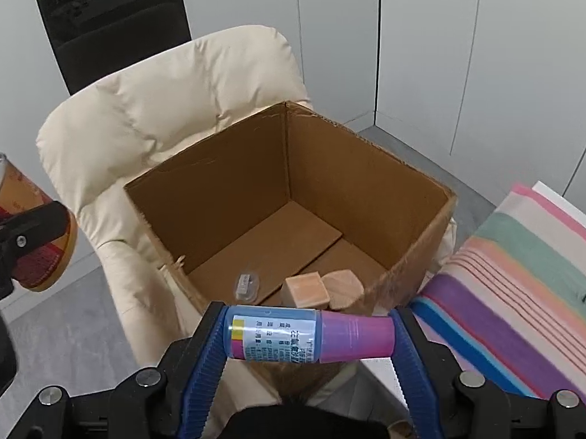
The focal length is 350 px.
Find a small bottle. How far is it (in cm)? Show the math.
Position in the image: (259, 333)
Endpoints: (308, 363), (311, 309)
Size in the image = sqrt((311 - 308)**2 + (363 - 309)**2) = 54 px
True size ~ 1.6 cm
Depth = focal length * true size / size in the image = 350 * 1.6 / 54 = 10.4 cm
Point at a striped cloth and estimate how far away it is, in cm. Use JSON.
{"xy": [505, 305], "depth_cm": 43.9}
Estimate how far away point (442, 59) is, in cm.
104.2
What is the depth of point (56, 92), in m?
0.68
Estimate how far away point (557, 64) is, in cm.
69.6
